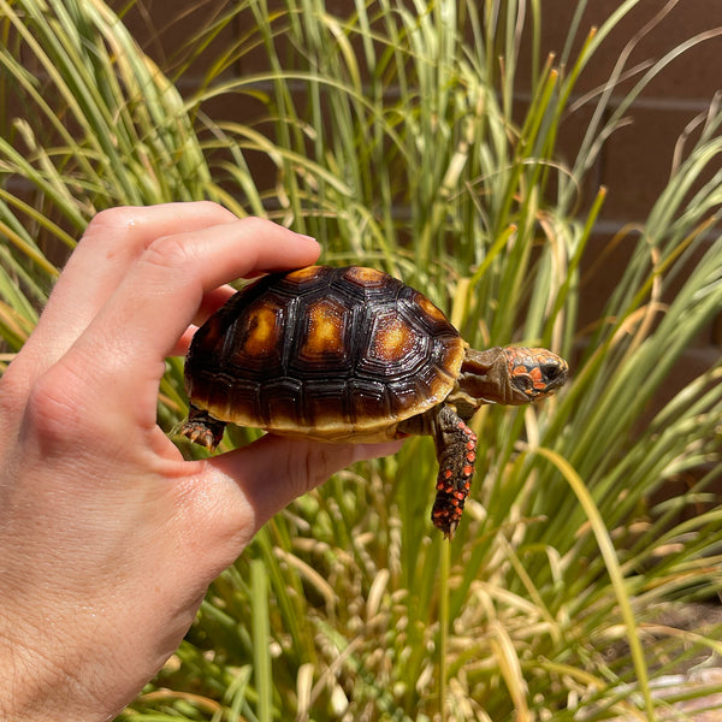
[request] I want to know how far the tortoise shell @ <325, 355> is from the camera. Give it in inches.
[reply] About 14.1 inches.
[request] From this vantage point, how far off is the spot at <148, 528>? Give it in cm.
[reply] It's about 32.2 centimetres away.
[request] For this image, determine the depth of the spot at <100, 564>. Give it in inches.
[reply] About 12.4 inches.
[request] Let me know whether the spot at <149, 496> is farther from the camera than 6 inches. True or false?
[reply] True.
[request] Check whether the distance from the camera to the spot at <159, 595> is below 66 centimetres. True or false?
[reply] True.
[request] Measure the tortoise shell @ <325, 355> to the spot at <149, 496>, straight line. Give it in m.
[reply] Somewhere around 0.074 metres.
